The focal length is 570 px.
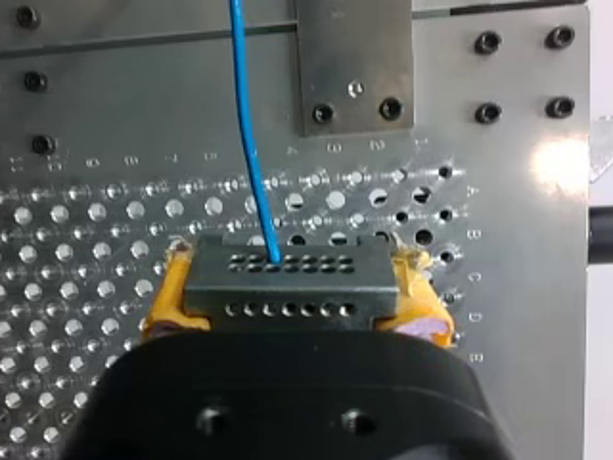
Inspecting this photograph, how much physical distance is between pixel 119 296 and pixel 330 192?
0.122 metres

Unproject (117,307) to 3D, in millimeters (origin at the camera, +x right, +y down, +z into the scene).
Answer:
(-98, 40, 298)

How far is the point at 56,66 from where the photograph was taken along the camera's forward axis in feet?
0.931

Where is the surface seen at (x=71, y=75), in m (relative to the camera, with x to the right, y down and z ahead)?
(-0.115, -0.076, 0.284)

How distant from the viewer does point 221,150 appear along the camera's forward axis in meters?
0.282

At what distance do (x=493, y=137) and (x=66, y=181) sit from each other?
21.0cm

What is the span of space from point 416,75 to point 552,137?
0.068 meters

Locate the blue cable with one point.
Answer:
(246,123)

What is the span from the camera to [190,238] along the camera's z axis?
0.290 meters

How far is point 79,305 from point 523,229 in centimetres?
22.9

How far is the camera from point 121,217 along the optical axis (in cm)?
29.1

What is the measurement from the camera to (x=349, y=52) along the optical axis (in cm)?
26.9

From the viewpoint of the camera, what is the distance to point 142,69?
0.280 m

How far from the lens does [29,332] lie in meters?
0.304

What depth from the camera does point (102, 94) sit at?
284mm

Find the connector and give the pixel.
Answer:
[288,286]
